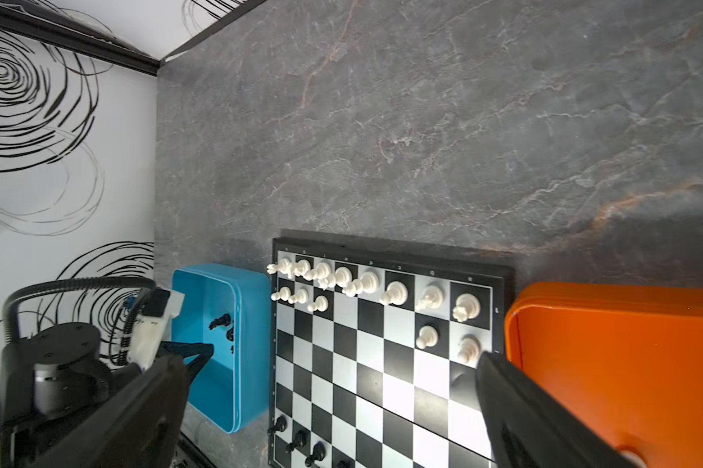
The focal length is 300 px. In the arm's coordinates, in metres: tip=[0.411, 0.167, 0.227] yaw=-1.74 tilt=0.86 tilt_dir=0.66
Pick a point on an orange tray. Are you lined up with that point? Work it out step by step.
Orange tray: pixel (653, 360)
Going straight down, the gripper lands at: (484, 276)
Gap right in the image ≈ 0.094 m
Gap up in the image ≈ -0.041 m
Image right, in the arm's axes = (cos(yaw), sin(yaw)) = (cos(-1.74), sin(-1.74)) = (-0.168, -0.986)
Image up, in the arm's axes = (-sin(yaw), cos(yaw)) = (0.986, -0.168)
Move = gap right · image right + gap up · image up = 0.094 · (-0.168, -0.986) + (-0.041) · (0.986, -0.168) = (-0.056, -0.086) m
New position = tip + move = (0.411, 0.167) + (-0.056, -0.086) = (0.355, 0.081) m
Distance to move = √((-0.056)² + (-0.086)²) = 0.103 m
Lined up (within 0.02 m)? 0.103 ≥ 0.02, so no
